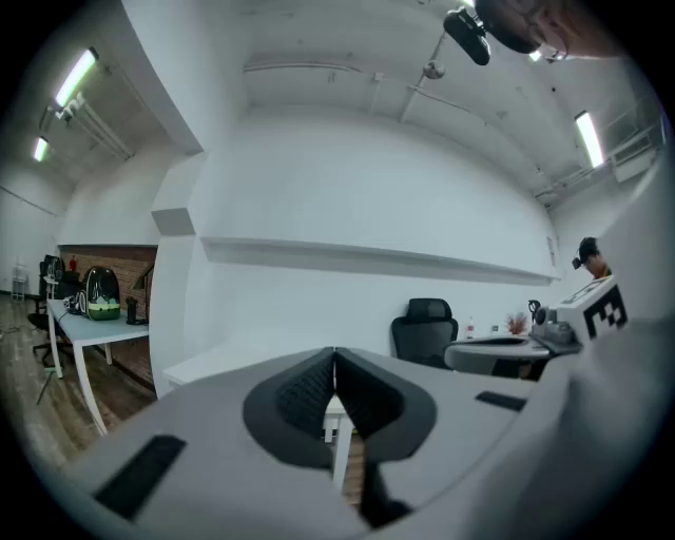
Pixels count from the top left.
Operator: the spot at pixel <392, 138> further than 50 cm from cam
Robot: Yes.
Operator: Tell me how far it is between the spot at pixel <195, 340> and the spot at pixel <373, 180>. Answer in centimeters.
Robot: Roughly 181.3 cm in a straight line.
Operator: Quick one: depth of the spot at pixel <336, 255>? Answer in centimeters.
Robot: Somewhere near 117.7 cm.
Operator: What depth would a depth sensor at the camera report for the spot at pixel <195, 340>? Answer in centimeters.
Robot: That's 87.6 cm.
Operator: Between the spot at pixel <392, 138> and the spot at pixel <212, 245>, how far is it? Answer in centimeters.
Robot: Just about 189.7 cm.
Operator: Of the spot at pixel <258, 233> and the spot at pixel <288, 249>, which lies nearer to the camera?
Robot: Closer: the spot at pixel <258, 233>
Operator: how far between the spot at pixel <258, 233> and the spot at pixel <288, 249>
Answer in centimeters.
Robot: roughly 24.6 cm
Operator: i need the depth for the spot at pixel <373, 180>
Answer in centimeters.
Robot: I'd estimate 113.7 cm.
